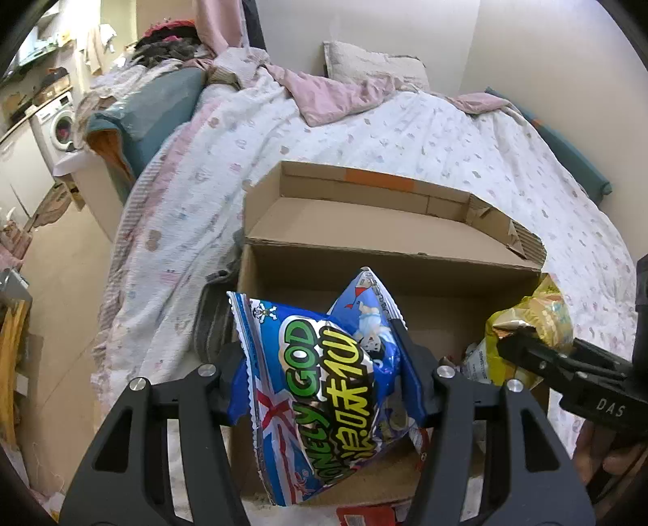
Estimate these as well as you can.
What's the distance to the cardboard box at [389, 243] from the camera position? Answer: 19cm
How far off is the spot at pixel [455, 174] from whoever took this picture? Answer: 49cm
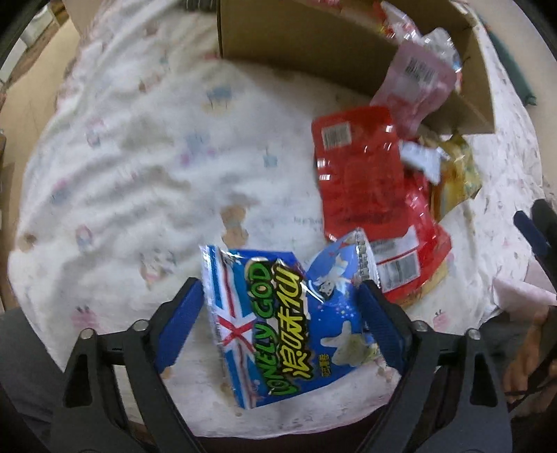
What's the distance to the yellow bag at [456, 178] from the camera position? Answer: 15cm
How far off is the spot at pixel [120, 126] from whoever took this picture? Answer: 12cm
